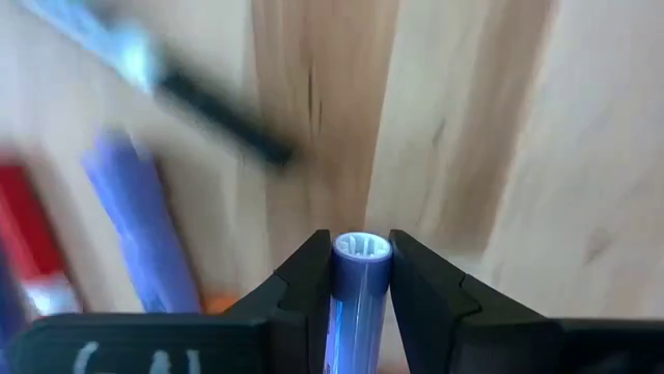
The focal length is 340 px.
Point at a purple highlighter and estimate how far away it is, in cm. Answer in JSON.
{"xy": [118, 164], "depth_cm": 10.2}
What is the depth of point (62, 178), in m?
0.12
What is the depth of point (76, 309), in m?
0.12
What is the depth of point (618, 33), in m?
0.10
